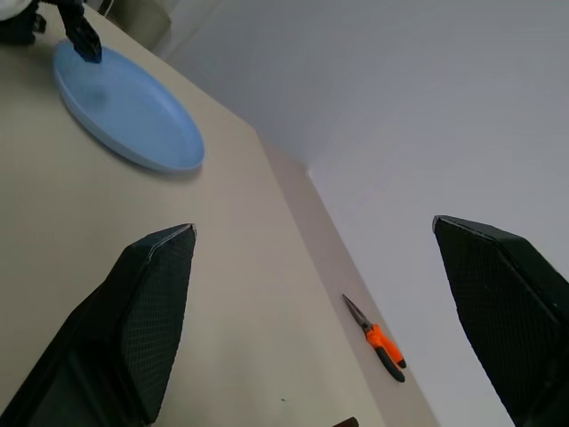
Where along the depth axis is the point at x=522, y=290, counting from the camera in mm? Roughly 65 millimetres
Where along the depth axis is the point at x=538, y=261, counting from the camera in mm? Roughly 68 millimetres
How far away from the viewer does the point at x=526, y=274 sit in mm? Roughly 65 millimetres
